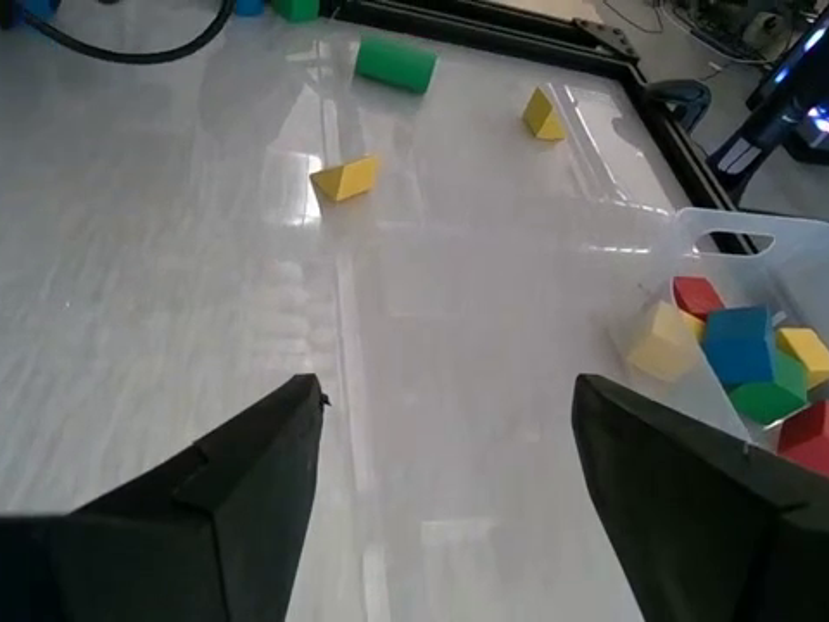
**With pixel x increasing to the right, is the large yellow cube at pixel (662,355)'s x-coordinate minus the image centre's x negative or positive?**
positive

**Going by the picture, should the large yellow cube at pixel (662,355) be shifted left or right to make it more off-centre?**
right

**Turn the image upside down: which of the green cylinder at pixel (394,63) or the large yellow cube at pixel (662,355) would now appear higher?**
the large yellow cube

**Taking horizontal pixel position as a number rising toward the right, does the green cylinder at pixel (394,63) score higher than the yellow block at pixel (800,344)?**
no

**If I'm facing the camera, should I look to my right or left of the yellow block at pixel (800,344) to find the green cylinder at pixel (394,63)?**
right

